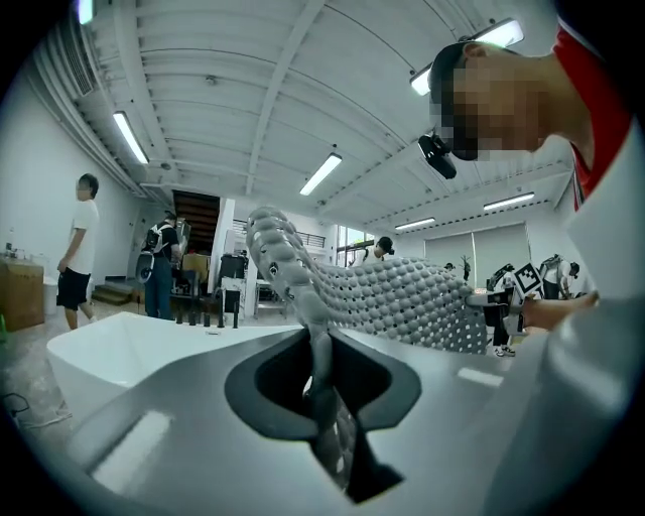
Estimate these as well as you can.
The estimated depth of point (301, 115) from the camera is 216 cm.
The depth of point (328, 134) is 264 cm.
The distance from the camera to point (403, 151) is 274 cm.
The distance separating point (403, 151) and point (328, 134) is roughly 170 cm.
